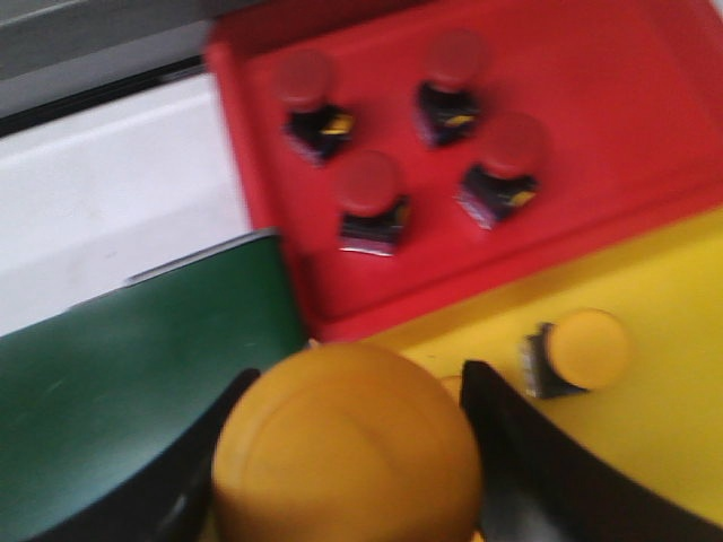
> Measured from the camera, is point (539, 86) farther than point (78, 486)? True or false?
true
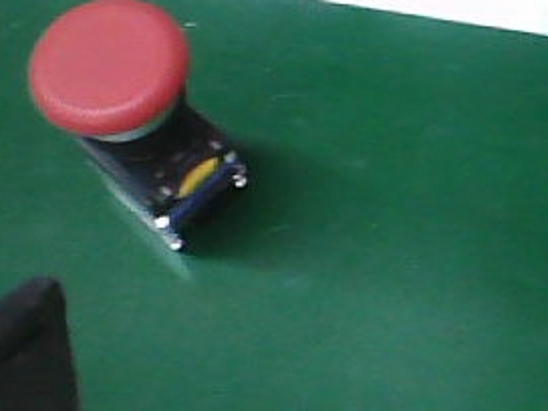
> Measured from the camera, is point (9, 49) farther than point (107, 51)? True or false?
true
